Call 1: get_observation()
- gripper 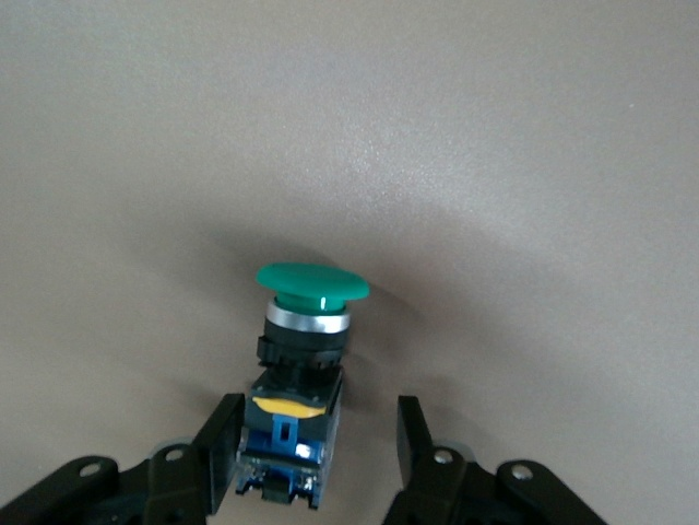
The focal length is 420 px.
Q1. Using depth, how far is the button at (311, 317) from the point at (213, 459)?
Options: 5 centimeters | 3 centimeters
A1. 5 centimeters

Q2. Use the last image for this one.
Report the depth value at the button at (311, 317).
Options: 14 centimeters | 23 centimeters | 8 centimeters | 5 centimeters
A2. 14 centimeters

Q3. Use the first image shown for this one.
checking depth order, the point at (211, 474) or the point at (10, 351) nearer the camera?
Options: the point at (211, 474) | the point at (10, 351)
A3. the point at (211, 474)

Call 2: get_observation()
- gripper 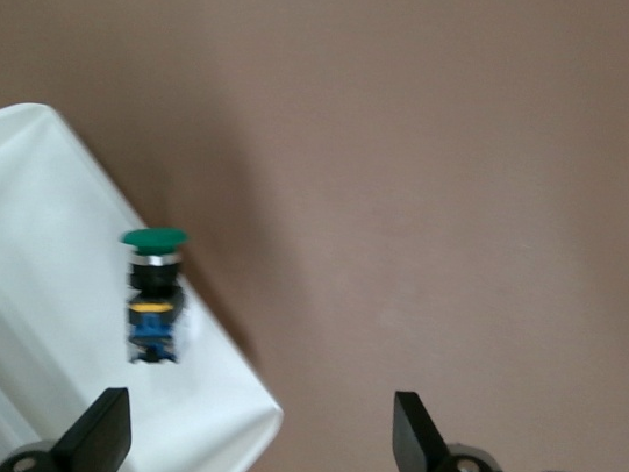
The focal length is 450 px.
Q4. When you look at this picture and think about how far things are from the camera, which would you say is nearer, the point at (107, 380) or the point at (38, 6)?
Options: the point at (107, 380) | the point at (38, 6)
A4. the point at (107, 380)

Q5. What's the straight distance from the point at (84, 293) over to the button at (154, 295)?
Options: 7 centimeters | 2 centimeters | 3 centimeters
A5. 7 centimeters

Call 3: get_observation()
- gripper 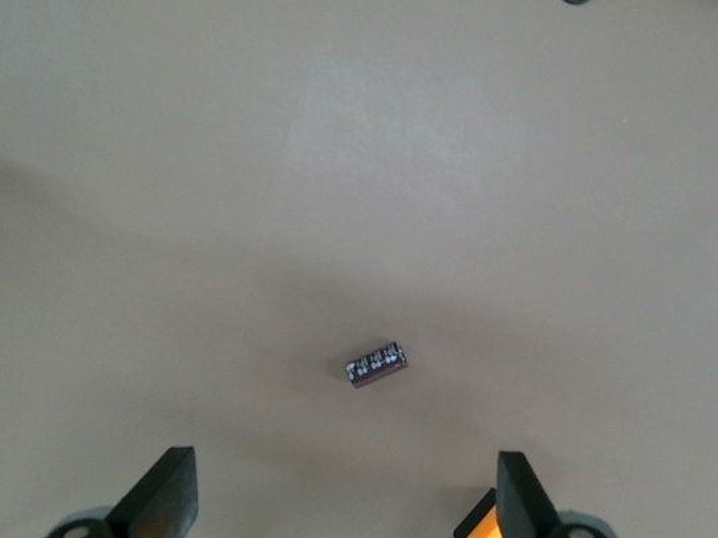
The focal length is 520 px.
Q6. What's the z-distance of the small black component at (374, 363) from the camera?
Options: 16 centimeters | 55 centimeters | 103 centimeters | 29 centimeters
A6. 55 centimeters

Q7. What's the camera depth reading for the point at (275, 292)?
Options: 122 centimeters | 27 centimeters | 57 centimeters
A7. 57 centimeters

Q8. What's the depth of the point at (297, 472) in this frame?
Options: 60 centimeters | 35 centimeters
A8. 60 centimeters

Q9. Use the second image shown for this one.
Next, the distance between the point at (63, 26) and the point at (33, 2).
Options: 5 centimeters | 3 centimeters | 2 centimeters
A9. 3 centimeters

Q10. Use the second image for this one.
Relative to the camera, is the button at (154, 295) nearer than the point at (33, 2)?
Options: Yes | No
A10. Yes

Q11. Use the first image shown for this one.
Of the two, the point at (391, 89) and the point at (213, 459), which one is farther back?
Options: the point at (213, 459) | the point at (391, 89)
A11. the point at (391, 89)

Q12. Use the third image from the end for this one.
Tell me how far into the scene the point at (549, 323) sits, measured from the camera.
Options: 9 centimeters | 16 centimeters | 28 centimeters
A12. 16 centimeters

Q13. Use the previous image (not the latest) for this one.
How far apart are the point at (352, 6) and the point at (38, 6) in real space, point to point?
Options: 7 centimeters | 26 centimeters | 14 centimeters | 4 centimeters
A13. 26 centimeters

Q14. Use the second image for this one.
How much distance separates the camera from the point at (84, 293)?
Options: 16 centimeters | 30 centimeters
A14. 30 centimeters

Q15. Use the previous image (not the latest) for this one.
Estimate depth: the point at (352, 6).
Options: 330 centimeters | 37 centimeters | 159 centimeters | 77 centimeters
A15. 37 centimeters

